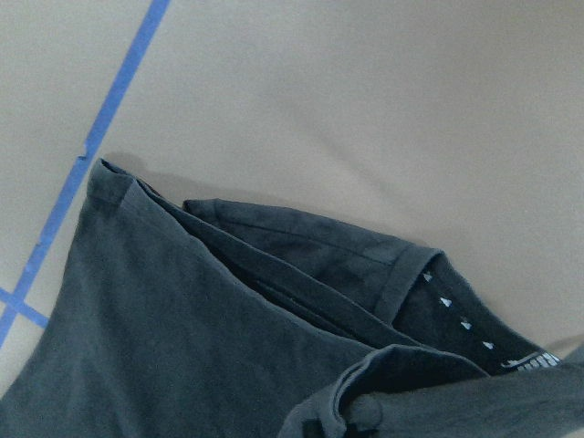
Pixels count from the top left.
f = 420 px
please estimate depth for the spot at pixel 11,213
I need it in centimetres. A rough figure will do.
The distance from the camera to the spot at pixel 11,213 is 30 cm.

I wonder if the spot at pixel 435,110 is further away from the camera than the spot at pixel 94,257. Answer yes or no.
No.

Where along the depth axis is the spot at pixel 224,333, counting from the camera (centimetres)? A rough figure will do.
The estimated depth of the spot at pixel 224,333 from the camera is 29 cm.

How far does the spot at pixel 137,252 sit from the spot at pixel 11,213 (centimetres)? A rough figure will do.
The direct distance between the spot at pixel 11,213 and the spot at pixel 137,252 works out to 10 cm.

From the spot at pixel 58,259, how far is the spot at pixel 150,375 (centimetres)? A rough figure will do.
The segment joining the spot at pixel 58,259 and the spot at pixel 150,375 has a length of 10 cm.

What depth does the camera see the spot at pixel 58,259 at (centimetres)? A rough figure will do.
By my estimate, the spot at pixel 58,259 is 30 cm from the camera.

